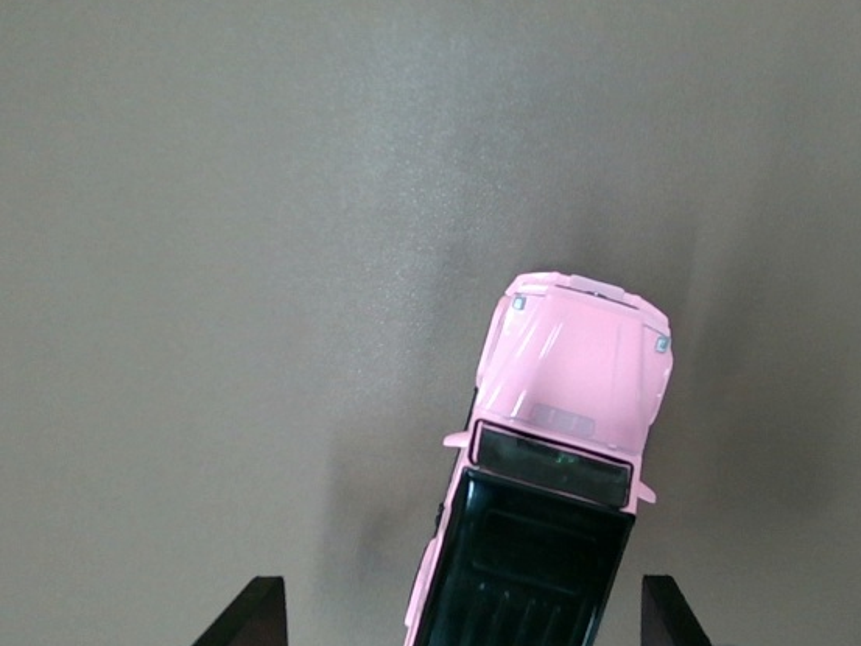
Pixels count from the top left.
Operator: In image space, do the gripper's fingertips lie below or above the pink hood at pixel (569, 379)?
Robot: below
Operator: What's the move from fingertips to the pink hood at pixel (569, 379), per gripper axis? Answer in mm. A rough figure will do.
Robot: right 28 mm; up 57 mm; back 0 mm
